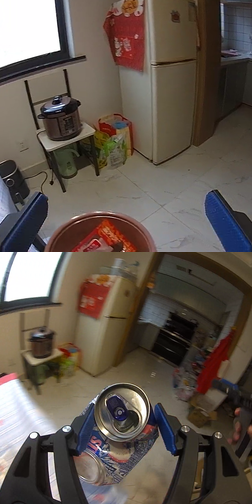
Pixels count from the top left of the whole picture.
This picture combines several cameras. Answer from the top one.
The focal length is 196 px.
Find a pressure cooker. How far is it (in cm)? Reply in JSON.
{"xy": [61, 119], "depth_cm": 121.1}
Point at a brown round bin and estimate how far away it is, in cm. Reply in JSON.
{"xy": [148, 239], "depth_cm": 39.3}
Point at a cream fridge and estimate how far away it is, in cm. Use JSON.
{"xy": [161, 84], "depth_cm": 130.4}
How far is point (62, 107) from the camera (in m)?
1.207
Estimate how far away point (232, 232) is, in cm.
7.5
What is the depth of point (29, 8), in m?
1.197
